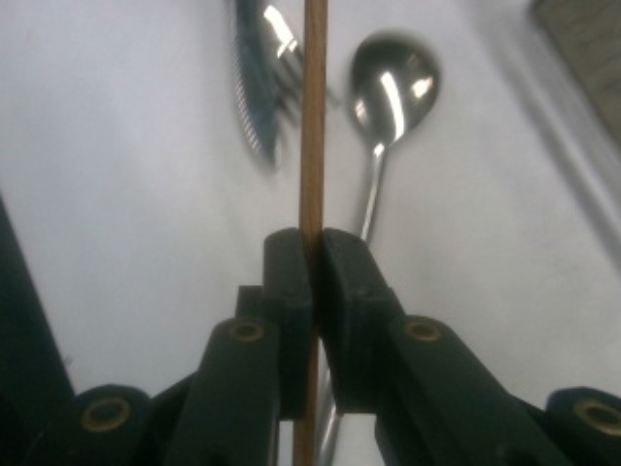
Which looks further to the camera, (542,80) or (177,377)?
(542,80)

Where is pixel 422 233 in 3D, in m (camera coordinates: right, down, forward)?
(0.044, 0.000, 0.174)

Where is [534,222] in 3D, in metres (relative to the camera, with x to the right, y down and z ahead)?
(0.089, -0.004, 0.177)

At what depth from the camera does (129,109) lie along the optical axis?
0.564ft

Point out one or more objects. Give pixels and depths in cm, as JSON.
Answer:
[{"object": "wooden-handled fork", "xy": [284, 43], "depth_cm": 17.9}, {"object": "spoon", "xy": [394, 74], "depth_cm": 18.0}, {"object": "thin brown chopstick", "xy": [313, 117], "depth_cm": 9.2}]

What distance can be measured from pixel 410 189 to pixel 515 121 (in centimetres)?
5.3

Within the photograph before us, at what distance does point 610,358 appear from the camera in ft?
0.566

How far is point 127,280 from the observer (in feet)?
0.536

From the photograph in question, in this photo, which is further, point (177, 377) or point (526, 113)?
point (526, 113)

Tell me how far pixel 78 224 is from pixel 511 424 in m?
0.166

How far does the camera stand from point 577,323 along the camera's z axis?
17.3cm

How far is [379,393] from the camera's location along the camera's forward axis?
7.6 cm

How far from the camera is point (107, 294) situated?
0.162 m

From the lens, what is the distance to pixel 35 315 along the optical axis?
185 millimetres

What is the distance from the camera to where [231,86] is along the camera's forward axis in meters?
0.176

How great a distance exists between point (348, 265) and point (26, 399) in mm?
182

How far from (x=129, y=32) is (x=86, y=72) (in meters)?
0.026
